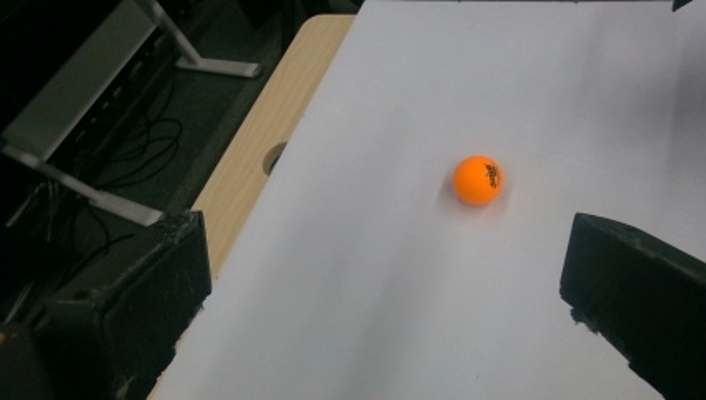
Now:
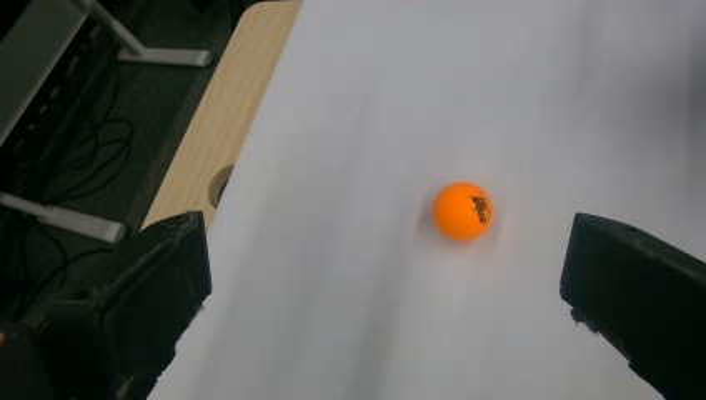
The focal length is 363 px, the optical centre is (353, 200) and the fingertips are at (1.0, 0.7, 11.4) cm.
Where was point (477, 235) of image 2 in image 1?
[489, 199]
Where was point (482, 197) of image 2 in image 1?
[494, 166]
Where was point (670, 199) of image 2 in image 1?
[653, 184]
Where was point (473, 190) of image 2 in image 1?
[487, 161]
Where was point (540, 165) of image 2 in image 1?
[546, 150]
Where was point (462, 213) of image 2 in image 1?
[477, 179]
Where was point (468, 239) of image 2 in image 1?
[482, 201]
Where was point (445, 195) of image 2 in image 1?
[463, 165]
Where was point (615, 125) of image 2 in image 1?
[612, 123]
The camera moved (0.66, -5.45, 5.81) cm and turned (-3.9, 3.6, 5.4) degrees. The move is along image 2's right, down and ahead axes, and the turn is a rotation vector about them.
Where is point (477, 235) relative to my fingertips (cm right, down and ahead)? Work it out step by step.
In image 1: (489, 199)
Lens distortion: small
Corrected for the turn = (489, 199) rotated by (3.9, -3.6, -5.4) degrees = (462, 163)
Parallax in y = 163 - 235 = -72 px
Pixels from centre = 163 - 200 = -37 px
Depth = (focal length × move down - pixels from centre × move ahead) / parallax = (363 × (-5.45) - (-37) × 5.81) / (-72) = (-1978.35 - (-214.97)) / (-72) = -1763.38 / (-72) = 24.5 cm
Right of the camera = (x - centre x) × depth / focal length = (477 - 353) × 24.5 / 363 = 8.4 cm
Down from the camera = (y - centre y) × depth / focal length = (235 - 200) × 24.5 / 363 = 2.4 cm
Offset = (right, down, depth) - fingertips = (8.4, 2.4, 24.5) - (1.0, 0.7, 11.4) = (7.4, 1.7, 13.1) cm
Between the fingers? no
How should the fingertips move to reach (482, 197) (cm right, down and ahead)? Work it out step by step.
In image 1: (494, 166)
Lens distortion: small
Corrected for the turn = (494, 166) rotated by (3.9, -3.6, -5.4) degrees = (465, 130)
Parallax in y = 130 - 197 = -67 px
Pixels from centre = 130 - 200 = -70 px
Depth = (focal length × move down - pixels from centre × move ahead) / parallax = (363 × (-5.45) - (-70) × 5.81) / (-67) = (-1978.35 - (-406.7)) / (-67) = -1571.65 / (-67) = 23.5 cm
Right of the camera = (x - centre x) × depth / focal length = (482 - 353) × 23.5 / 363 = 8.4 cm
Down from the camera = (y - centre y) × depth / focal length = (197 - 200) × 23.5 / 363 = -0.2 cm
Offset = (right, down, depth) - fingertips = (8.4, -0.2, 23.5) - (1.0, 0.7, 11.4) = (7.4, -0.9, 12.1) cm
Between the fingers? no
